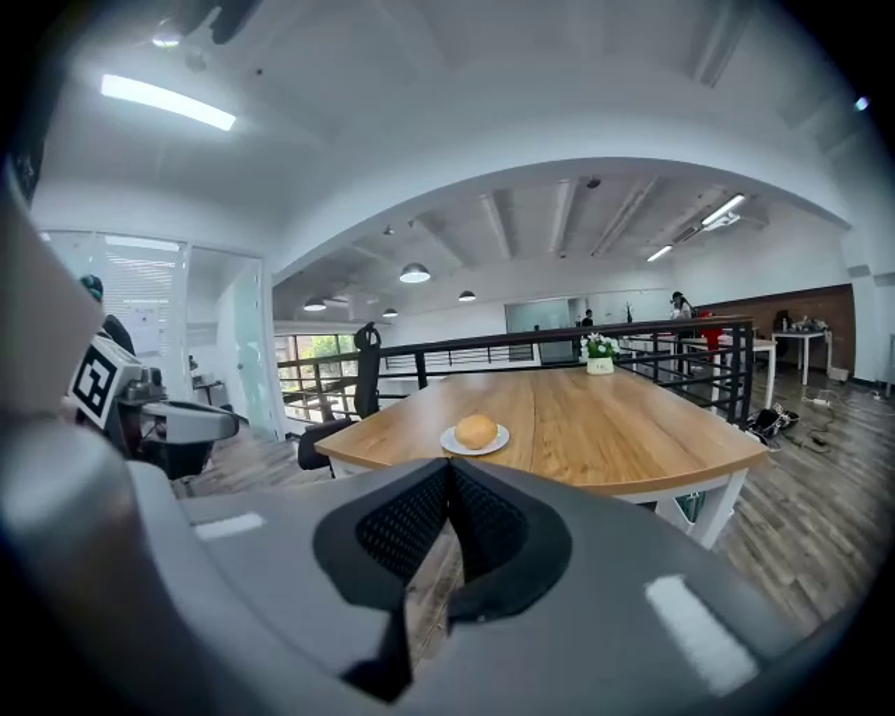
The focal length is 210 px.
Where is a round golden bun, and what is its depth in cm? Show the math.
Location: (473, 431)
Opposite edges: (463, 444), (488, 418)
Size in pixels = √((488 − 463)² + (444 − 418)²) = 36 px
Actual size ≈ 7.4 cm
Distance = focal length × actual size / size in pixels = 210 × 7.4 / 36 = 43.2 cm
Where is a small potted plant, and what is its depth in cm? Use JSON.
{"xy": [602, 348], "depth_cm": 82.4}
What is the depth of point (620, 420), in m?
0.417
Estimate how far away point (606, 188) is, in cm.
250.4
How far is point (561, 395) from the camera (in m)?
0.677
